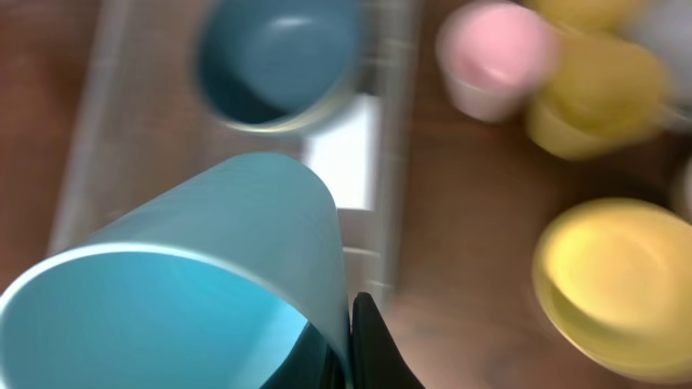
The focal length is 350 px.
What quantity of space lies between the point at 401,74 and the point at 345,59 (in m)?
0.065

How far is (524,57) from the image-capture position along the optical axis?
0.273 m

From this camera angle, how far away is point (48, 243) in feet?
1.527

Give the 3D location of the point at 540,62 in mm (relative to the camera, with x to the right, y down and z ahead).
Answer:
(148, -99, 262)

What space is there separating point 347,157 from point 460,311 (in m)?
0.186

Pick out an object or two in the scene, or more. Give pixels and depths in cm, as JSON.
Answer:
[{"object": "yellow bowl", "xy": [611, 275], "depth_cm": 29.1}]

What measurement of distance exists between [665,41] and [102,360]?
45.3 cm

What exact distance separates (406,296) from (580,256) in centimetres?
15.5

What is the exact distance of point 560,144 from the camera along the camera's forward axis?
0.286 metres

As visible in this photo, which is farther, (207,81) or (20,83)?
(20,83)

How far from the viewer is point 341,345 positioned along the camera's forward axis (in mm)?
69

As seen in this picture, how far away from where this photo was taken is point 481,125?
344mm

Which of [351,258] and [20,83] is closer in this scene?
[351,258]

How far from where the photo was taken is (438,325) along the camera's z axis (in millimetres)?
322

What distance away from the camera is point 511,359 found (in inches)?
11.84

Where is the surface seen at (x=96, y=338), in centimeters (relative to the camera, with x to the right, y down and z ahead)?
(-6.8, 4.0, 9.6)

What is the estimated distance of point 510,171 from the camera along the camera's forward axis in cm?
32.9

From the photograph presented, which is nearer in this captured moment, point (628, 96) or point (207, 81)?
point (628, 96)
